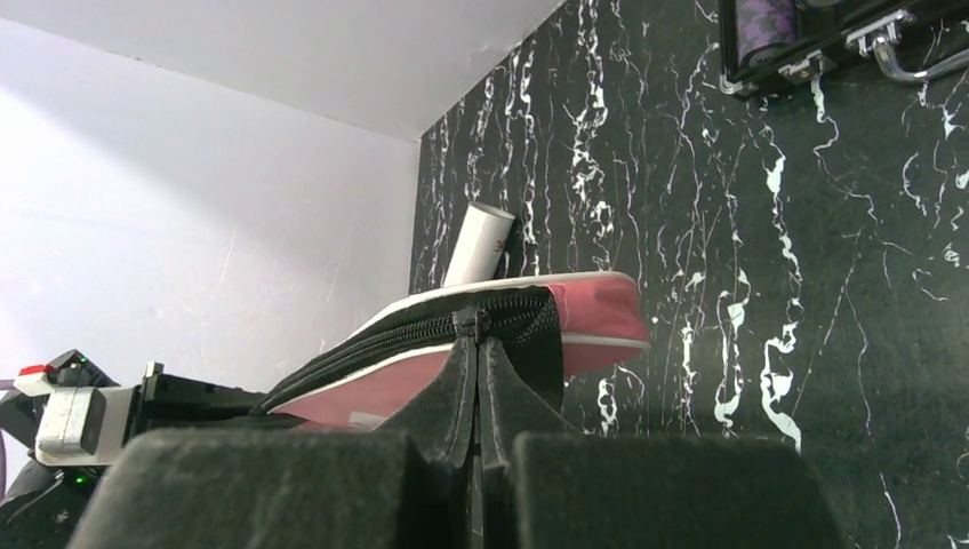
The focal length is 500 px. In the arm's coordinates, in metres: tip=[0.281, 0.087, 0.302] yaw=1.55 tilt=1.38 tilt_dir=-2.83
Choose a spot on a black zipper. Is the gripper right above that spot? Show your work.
Black zipper: at (503, 315)
Going straight down, the gripper lands at: (571, 356)
Gap right in the image ≈ 0.004 m
Gap up in the image ≈ 0.010 m
Image right, in the arm's axes = (cos(yaw), sin(yaw)) = (cos(1.55), sin(1.55)) = (0.021, 1.000)
Image up, in the arm's axes = (-sin(yaw), cos(yaw)) = (-1.000, 0.021)
Move = gap right × image right + gap up × image up = 0.004 × (0.021, 1.000) + 0.010 × (-1.000, 0.021) = (-0.010, 0.004) m
Target = tip + move = (0.281, 0.087) + (-0.010, 0.004) = (0.271, 0.091) m
Length of the move = √((-0.010)² + 0.004²) = 0.011 m
Lined up (within 0.02 m)? 0.011 < 0.02, so yes
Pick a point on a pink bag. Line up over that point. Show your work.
Pink bag: at (597, 296)
Going straight down, the gripper lands at: (571, 356)
Gap right in the image ≈ 0.010 m
Gap up in the image ≈ 0.020 m
Image right, in the arm's axes = (cos(yaw), sin(yaw)) = (cos(1.55), sin(1.55)) = (0.021, 1.000)
Image up, in the arm's axes = (-sin(yaw), cos(yaw)) = (-1.000, 0.021)
Move = gap right × image right + gap up × image up = 0.010 × (0.021, 1.000) + 0.020 × (-1.000, 0.021) = (-0.020, 0.010) m
Target = tip + move = (0.281, 0.087) + (-0.020, 0.010) = (0.261, 0.097) m
Length of the move = √((-0.020)² + 0.010²) = 0.022 m
Lined up before moving (within 0.02 m)? 0.022 ≥ 0.02, so no
